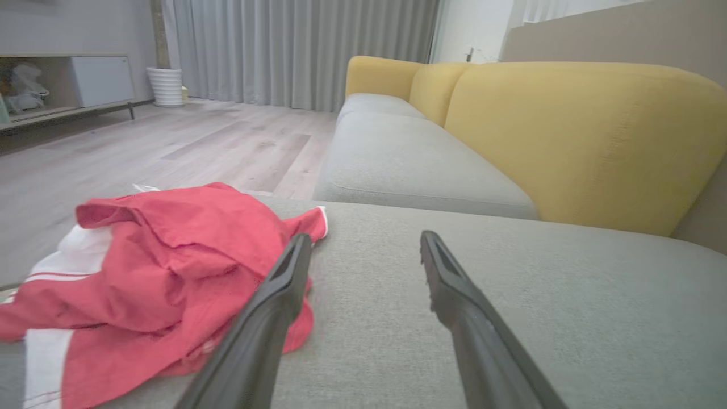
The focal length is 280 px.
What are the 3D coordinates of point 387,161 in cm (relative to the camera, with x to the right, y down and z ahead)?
(6.3, -14.9, 74.4)

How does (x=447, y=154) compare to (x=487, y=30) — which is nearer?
(x=447, y=154)

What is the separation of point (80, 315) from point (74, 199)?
129.5 centimetres

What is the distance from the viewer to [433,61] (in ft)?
10.431

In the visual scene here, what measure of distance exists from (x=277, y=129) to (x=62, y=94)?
1.442 metres

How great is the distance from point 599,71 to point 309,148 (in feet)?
5.707

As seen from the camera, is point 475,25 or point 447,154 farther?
point 475,25

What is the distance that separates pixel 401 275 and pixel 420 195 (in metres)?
0.368

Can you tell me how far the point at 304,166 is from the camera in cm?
171.8

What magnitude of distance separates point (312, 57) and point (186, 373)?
3.830 metres

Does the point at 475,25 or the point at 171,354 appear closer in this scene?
the point at 171,354

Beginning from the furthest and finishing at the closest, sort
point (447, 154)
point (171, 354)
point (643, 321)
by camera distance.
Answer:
point (447, 154)
point (643, 321)
point (171, 354)

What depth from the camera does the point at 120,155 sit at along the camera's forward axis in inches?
60.79

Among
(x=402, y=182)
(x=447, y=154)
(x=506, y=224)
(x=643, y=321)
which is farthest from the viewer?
(x=447, y=154)

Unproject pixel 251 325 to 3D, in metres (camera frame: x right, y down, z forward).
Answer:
(-0.027, 0.026, 0.067)

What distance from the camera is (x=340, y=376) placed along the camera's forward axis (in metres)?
0.206

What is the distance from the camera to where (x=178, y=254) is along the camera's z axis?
0.737 ft

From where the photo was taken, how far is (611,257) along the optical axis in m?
0.396

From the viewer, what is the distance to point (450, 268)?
0.283ft

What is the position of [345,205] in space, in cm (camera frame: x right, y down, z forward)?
(-3.1, -1.9, 47.9)

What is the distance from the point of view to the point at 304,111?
3.540 m

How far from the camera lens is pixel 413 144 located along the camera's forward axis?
2.981 feet

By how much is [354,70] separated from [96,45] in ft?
7.225
